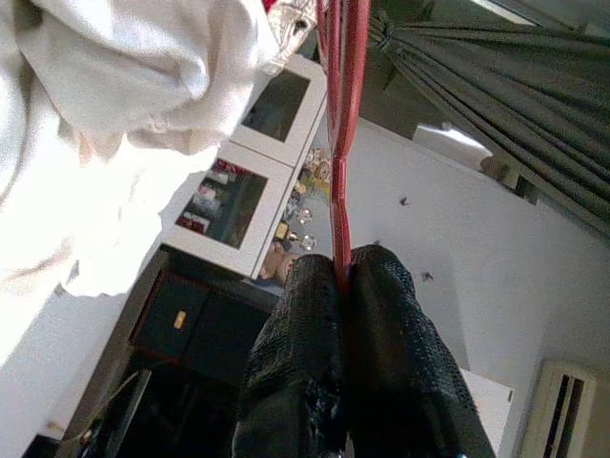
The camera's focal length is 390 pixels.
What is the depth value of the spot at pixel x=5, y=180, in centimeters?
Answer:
15.7 cm
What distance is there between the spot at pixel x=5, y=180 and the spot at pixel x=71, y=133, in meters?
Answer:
0.047 m
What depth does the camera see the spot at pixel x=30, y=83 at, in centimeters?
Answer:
15.6 cm
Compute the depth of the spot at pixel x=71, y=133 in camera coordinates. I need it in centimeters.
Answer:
19.5 cm
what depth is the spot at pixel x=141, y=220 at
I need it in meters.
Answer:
0.432 m
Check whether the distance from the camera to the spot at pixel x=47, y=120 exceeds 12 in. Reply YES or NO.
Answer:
NO
